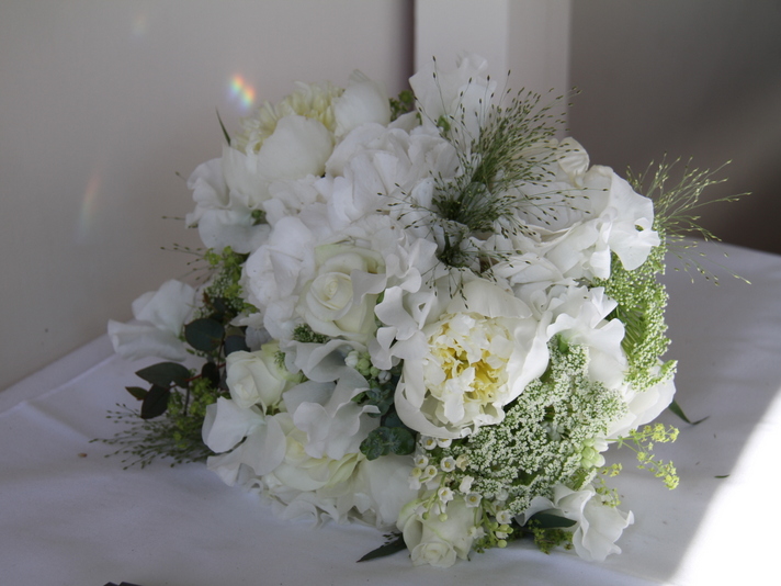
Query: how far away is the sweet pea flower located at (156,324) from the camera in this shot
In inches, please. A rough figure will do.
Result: approx. 24 inches
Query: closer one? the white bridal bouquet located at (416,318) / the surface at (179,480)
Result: the white bridal bouquet located at (416,318)
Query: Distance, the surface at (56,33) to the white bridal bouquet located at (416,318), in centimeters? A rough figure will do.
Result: approx. 30 centimeters
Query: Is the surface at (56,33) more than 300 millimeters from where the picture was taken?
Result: yes
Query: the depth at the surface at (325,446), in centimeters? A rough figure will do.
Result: approx. 52 centimeters
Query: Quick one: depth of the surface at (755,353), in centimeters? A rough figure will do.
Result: approx. 65 centimeters
